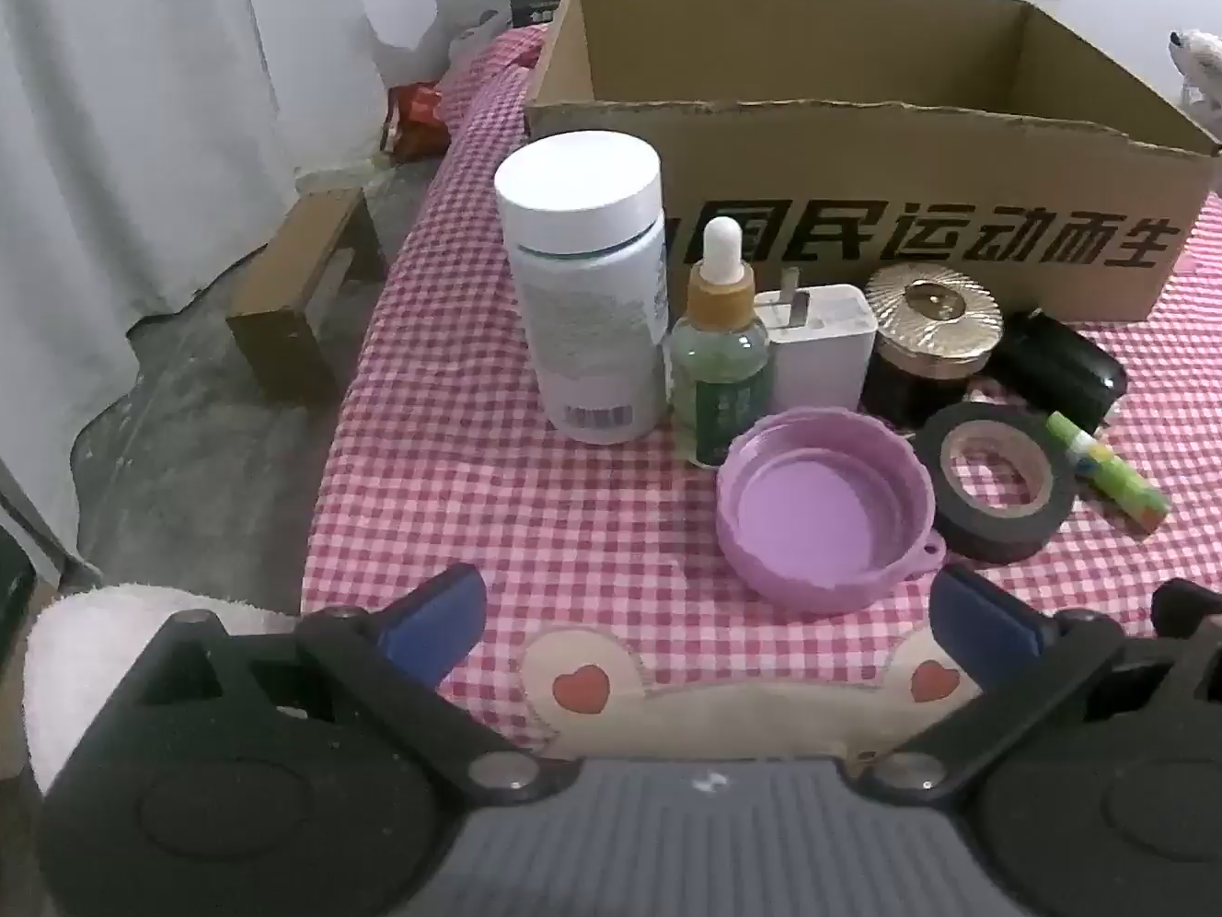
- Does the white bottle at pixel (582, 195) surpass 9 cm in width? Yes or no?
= no
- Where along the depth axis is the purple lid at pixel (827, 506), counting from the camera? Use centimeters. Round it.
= 24
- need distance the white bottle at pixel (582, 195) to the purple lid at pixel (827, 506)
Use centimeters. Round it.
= 13
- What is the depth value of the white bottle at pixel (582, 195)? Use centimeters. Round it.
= 19
